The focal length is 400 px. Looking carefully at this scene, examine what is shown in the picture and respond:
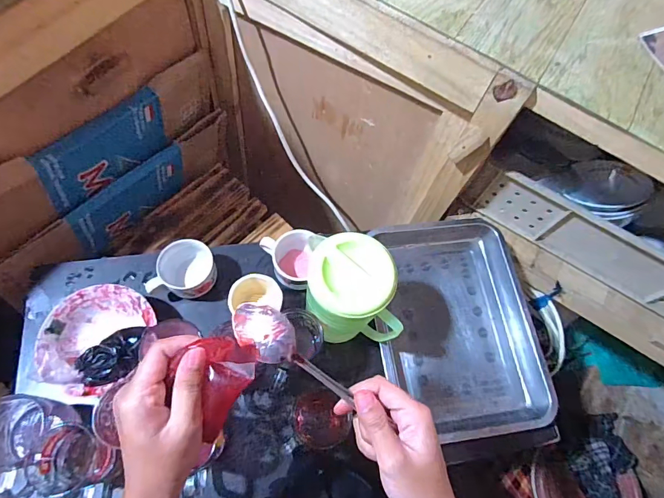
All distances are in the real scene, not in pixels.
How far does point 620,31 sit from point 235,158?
840mm

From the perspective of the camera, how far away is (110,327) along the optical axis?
24.87 inches

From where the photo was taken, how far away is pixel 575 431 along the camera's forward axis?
42.71 inches

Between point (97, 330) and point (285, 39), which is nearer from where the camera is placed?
point (97, 330)

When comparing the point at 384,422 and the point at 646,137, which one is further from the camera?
the point at 646,137

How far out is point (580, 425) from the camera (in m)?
1.087

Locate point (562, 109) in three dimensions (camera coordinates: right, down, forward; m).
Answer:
(0.308, -0.186, 0.538)

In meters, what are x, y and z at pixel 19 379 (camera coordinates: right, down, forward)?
(-0.455, 0.191, 0.587)

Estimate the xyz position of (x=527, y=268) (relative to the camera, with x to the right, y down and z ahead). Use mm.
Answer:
(391, 38, 806)

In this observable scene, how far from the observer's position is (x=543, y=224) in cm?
77.2

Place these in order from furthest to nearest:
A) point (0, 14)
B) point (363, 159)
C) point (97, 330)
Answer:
point (363, 159), point (97, 330), point (0, 14)

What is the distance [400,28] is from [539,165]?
1.315ft

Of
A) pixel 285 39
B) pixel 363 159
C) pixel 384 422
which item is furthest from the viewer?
pixel 363 159

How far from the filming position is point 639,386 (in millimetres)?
1254

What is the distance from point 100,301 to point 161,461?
0.422 meters

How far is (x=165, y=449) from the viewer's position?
0.263 metres

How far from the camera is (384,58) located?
0.624 metres

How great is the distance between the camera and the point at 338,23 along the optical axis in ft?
2.038

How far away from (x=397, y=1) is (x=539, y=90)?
0.234m

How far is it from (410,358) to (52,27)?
70.5 cm

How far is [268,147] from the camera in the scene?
0.974 metres

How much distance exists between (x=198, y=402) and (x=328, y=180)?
0.751m
